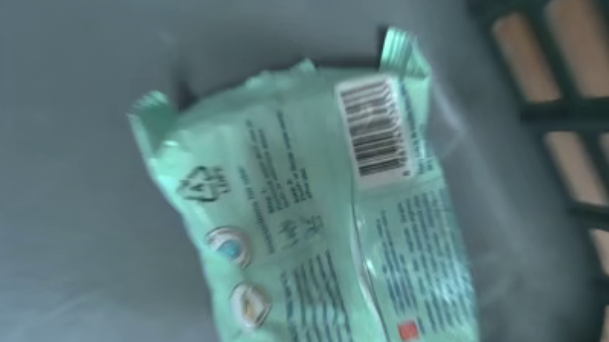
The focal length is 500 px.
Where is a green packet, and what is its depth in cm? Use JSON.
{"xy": [293, 168], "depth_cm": 12.5}
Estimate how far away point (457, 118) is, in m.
0.15
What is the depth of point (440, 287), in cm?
13.4
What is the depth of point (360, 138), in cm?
12.7
